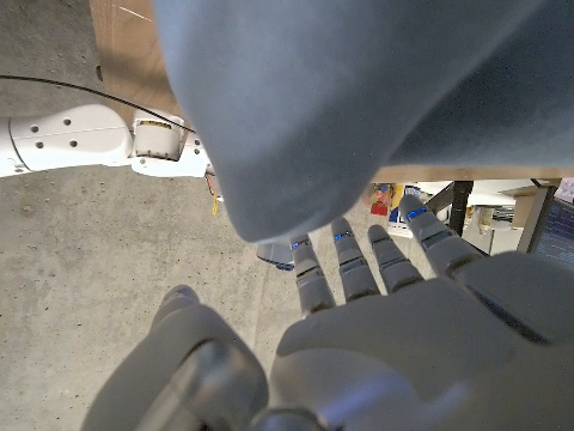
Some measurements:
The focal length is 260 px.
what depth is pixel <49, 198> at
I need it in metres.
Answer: 0.698 metres
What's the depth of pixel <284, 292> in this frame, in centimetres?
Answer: 104.7 centimetres
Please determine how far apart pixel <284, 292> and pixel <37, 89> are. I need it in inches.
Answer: 35.2 inches
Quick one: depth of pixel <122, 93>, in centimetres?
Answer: 54.7 centimetres
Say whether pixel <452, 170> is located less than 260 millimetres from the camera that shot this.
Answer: no
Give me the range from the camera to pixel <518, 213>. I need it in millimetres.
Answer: 939 millimetres
